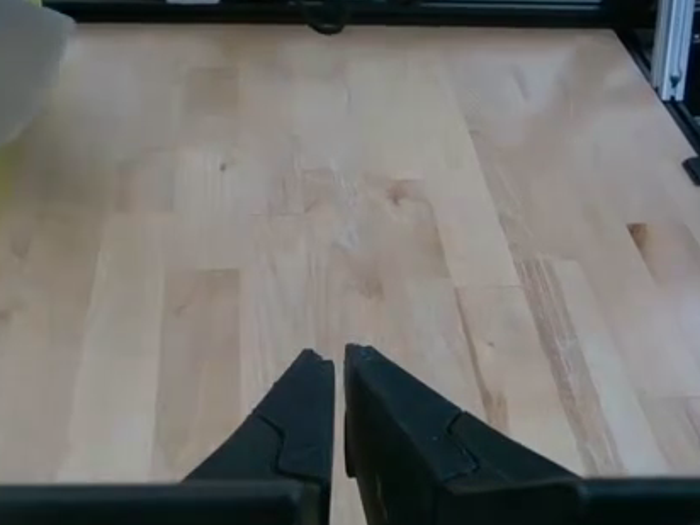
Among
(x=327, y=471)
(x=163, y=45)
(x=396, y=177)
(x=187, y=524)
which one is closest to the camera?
(x=187, y=524)

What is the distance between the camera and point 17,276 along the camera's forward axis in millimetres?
330

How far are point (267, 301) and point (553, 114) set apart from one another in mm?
308

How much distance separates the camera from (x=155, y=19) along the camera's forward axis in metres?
0.498

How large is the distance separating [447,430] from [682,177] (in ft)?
1.555

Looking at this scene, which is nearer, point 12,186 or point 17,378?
point 17,378

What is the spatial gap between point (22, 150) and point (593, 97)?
48.1cm

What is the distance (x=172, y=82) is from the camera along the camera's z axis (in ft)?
1.499

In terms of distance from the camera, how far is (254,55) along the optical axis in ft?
1.608

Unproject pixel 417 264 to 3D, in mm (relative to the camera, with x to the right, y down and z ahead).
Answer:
(44, 1, 380)

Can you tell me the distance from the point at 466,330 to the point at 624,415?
99 mm

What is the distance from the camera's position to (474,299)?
0.370m

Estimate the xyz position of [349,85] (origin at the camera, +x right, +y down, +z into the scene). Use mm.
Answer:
(-2, -154, 482)

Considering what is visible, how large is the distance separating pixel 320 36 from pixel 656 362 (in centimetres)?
38.3

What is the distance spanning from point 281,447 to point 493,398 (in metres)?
0.287

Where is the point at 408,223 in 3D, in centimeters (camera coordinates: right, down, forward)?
(4.0, -2.8, 40.1)

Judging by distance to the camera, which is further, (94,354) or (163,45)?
(163,45)

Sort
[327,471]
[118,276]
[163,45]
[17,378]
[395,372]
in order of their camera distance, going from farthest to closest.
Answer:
1. [163,45]
2. [118,276]
3. [17,378]
4. [395,372]
5. [327,471]

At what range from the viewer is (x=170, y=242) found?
36.2cm

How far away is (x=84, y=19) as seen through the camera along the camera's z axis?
19.22 inches

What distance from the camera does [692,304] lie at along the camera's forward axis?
1.285 feet

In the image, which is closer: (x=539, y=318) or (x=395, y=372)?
(x=395, y=372)

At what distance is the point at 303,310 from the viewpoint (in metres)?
0.347
